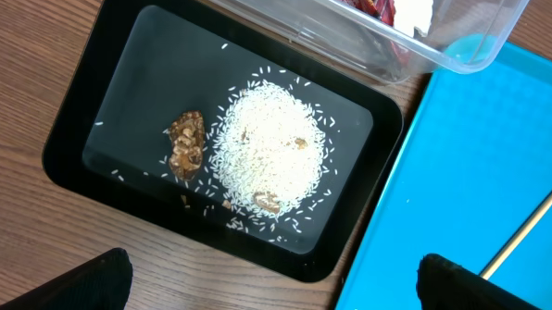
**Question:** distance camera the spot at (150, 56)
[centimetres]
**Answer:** 27.7 centimetres.

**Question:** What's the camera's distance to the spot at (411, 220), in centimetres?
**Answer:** 32.0 centimetres.

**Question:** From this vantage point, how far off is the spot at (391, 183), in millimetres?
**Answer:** 308 millimetres.

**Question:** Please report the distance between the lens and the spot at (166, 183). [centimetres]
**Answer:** 29.1 centimetres.

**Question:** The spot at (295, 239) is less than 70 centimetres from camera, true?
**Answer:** Yes.

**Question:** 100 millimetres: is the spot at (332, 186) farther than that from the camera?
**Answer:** Yes.

